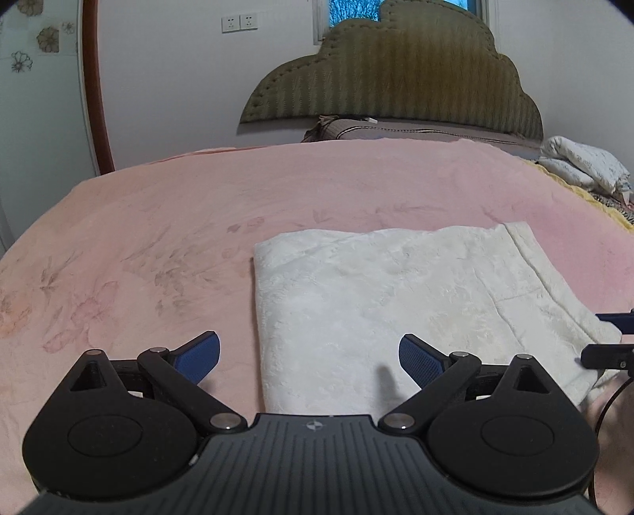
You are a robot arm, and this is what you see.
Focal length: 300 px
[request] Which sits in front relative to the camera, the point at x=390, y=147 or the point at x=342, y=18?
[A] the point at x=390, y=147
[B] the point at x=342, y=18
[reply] A
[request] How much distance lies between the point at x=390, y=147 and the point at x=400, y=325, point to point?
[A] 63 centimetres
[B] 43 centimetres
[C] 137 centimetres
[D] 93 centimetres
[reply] A
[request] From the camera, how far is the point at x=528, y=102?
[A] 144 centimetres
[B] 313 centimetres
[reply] A
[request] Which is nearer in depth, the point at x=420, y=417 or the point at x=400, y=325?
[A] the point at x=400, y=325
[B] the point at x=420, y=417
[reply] B
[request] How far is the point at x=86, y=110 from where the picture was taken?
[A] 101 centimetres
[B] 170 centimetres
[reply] A
